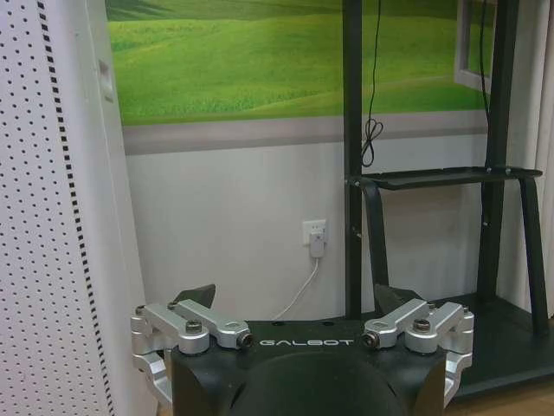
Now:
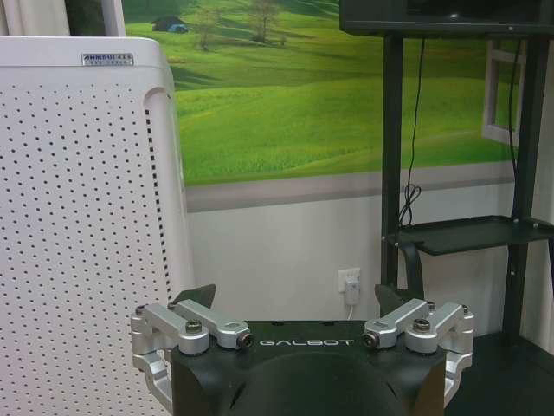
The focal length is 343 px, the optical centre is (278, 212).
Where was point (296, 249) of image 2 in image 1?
[257, 197]
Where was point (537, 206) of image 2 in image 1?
[511, 156]
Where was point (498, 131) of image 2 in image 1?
[470, 76]
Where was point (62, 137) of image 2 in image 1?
out of view
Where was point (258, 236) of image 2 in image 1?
[215, 182]
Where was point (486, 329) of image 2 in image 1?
[462, 290]
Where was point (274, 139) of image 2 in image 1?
[231, 78]
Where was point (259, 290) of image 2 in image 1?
[217, 241]
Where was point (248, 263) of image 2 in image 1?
[206, 210]
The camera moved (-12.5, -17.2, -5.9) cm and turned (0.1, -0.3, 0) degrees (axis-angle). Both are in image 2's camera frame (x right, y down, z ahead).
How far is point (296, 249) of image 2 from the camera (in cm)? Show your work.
Match in image 1: (257, 197)
Lens distortion: small
Corrected for the turn = (257, 197) rotated by (-0.1, 0.3, 0) degrees = (259, 198)
Parallax in y = 198 − 249 = -51 px
Pixels from centre = 198 − 212 = -14 px
Depth = (focal length × move down − pixels from centre × move ahead) ÷ parallax = (343 × (-17.2) − (-14) × (-5.9)) ÷ (-51) = (-5899.6 − 82.6) ÷ (-51) = -5982.2 ÷ (-51) = 117.3 cm
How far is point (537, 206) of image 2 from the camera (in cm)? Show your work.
Match in image 1: (511, 156)
Lens distortion: small
Corrected for the turn = (511, 156) rotated by (-0.1, 0.3, 0) degrees = (514, 156)
Parallax in y = 156 − 206 = -50 px
Pixels from centre = 156 − 212 = -56 px
Depth = (focal length × move down − pixels from centre × move ahead) ÷ parallax = (343 × (-17.2) − (-56) × (-5.9)) ÷ (-50) = (-5899.6 − 330.4) ÷ (-50) = -6230 ÷ (-50) = 124.6 cm
